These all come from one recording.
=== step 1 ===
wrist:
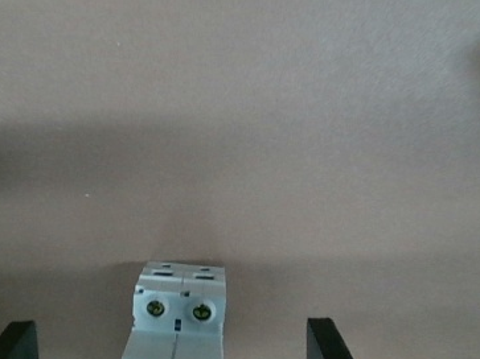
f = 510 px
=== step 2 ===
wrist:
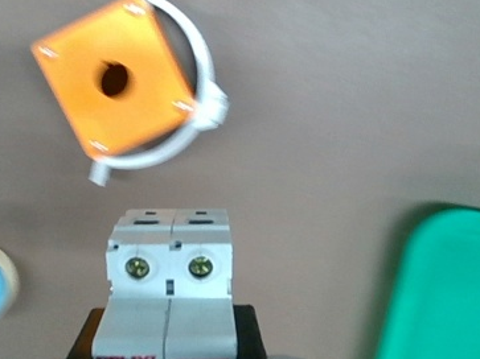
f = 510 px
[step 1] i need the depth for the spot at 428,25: The image puts the spot at 428,25 at a depth of 22.8 cm.
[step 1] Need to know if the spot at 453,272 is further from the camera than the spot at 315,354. yes
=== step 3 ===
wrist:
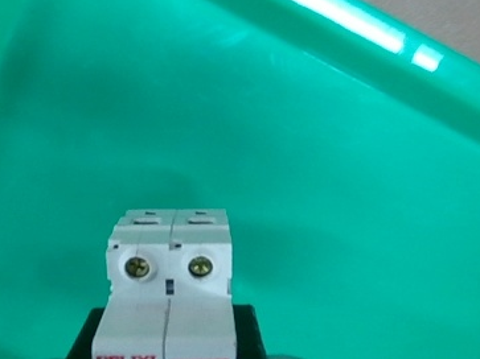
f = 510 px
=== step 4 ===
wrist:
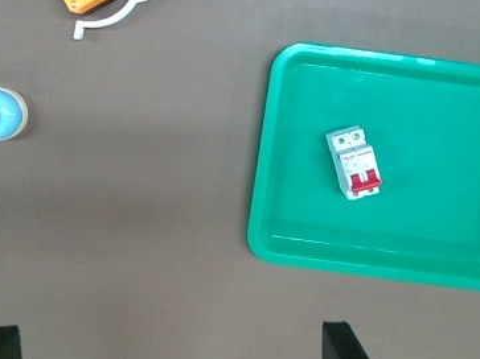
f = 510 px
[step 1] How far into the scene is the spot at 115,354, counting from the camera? The distance from the camera to the spot at 115,354 is 25.0 cm.
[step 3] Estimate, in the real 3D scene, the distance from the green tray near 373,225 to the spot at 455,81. The real-world distance between the green tray near 373,225 and the spot at 455,81 is approximately 7.5 cm.
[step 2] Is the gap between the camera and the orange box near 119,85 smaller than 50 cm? yes
